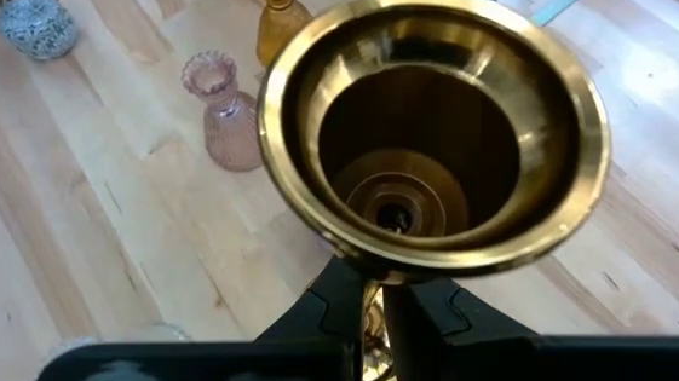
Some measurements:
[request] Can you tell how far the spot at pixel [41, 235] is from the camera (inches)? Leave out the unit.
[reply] 13.4
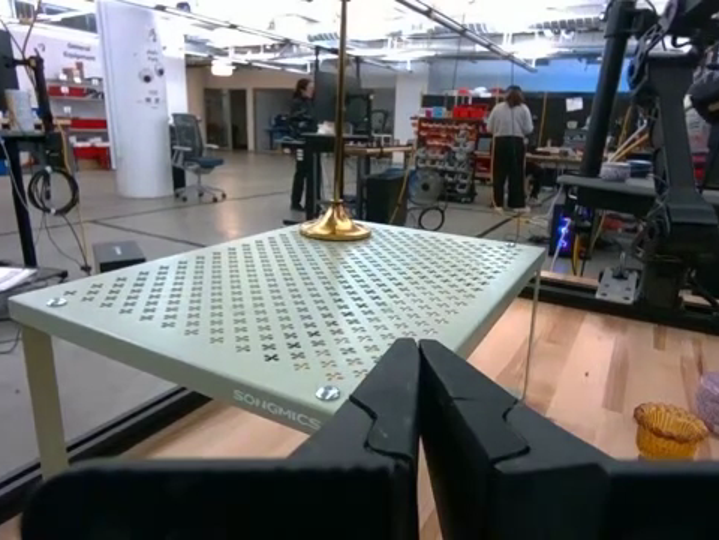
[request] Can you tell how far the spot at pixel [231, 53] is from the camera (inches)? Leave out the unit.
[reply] 182.2
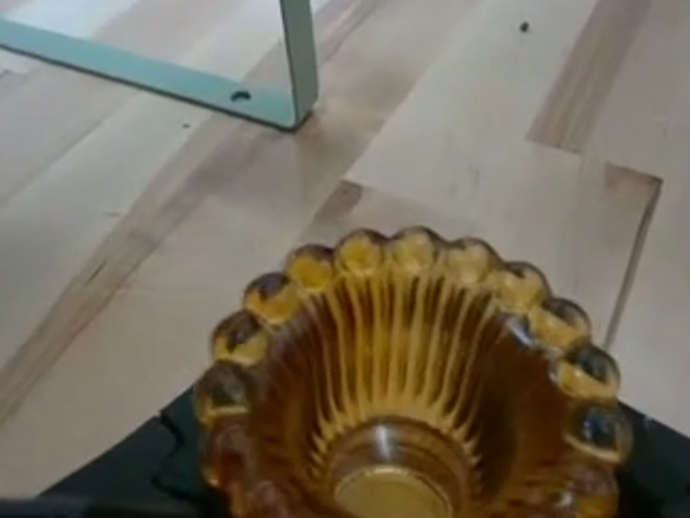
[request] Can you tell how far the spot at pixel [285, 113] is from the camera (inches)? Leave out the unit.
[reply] 9.1
